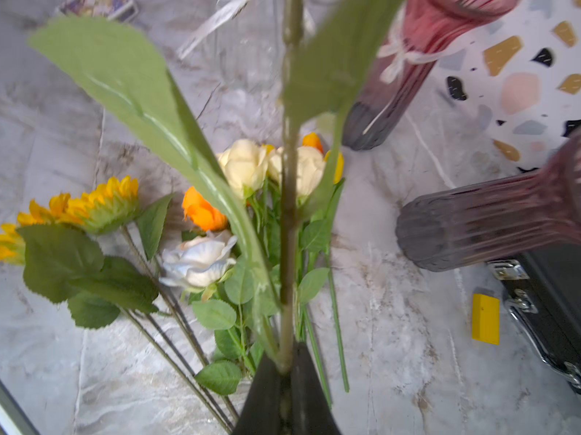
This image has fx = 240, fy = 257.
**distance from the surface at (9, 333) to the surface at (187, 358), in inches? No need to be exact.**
8in

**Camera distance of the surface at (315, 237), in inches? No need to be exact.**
12in

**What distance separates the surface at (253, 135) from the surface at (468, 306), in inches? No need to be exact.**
16in

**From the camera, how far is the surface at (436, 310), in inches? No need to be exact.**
14in

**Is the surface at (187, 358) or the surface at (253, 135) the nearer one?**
The surface at (187, 358)

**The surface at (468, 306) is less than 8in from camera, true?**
No

